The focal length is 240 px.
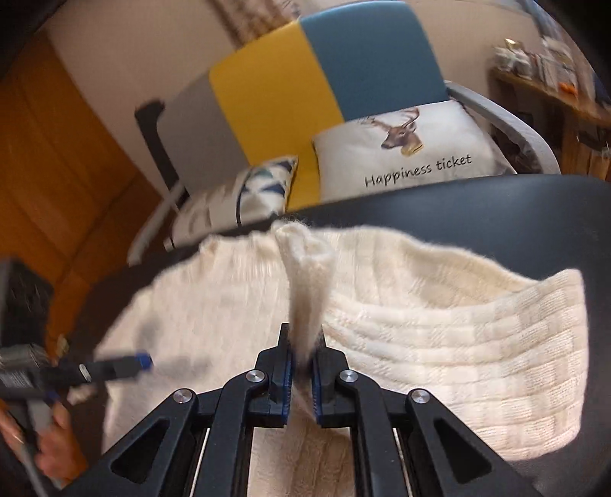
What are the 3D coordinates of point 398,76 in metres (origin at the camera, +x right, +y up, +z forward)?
(0.291, 0.561, 0.483)

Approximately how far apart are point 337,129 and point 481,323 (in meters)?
0.623

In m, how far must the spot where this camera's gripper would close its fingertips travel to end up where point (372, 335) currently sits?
0.057

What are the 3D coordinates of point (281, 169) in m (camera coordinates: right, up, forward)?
(-0.064, 0.315, 0.726)

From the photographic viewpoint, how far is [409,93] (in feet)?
1.670

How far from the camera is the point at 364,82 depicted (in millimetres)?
525

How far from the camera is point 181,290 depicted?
0.310 metres

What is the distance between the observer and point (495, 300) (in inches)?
5.27

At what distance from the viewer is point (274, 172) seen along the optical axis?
0.708 m

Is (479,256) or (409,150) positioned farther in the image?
(409,150)

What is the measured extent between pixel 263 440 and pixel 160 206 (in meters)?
0.978

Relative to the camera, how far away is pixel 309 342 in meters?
0.095

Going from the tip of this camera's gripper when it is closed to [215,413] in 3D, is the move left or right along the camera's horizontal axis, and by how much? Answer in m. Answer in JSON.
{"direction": "left", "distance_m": 0.028}

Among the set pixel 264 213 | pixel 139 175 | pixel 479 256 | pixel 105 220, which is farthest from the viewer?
pixel 139 175

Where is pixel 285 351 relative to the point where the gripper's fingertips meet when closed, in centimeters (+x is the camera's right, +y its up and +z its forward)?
(-0.8, 0.0, -3.3)

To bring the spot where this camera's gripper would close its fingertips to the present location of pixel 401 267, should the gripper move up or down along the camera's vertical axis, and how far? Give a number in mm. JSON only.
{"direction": "up", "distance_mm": 35}

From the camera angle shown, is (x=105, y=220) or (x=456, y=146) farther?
(x=105, y=220)

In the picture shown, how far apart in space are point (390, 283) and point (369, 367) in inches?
3.06

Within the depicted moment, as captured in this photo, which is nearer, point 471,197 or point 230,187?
point 471,197

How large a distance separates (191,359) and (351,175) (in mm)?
495

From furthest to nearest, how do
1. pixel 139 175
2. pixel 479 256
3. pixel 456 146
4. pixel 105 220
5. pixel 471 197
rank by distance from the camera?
pixel 139 175 > pixel 105 220 > pixel 456 146 > pixel 471 197 > pixel 479 256

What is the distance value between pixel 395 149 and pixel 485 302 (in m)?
0.449

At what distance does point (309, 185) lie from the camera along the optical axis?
0.737 metres

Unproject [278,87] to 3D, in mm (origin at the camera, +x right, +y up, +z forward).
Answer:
(-71, 563, 586)

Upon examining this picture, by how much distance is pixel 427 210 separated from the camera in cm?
22.8

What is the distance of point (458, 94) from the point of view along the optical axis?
1.375 ft

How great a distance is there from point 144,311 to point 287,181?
57.7 centimetres
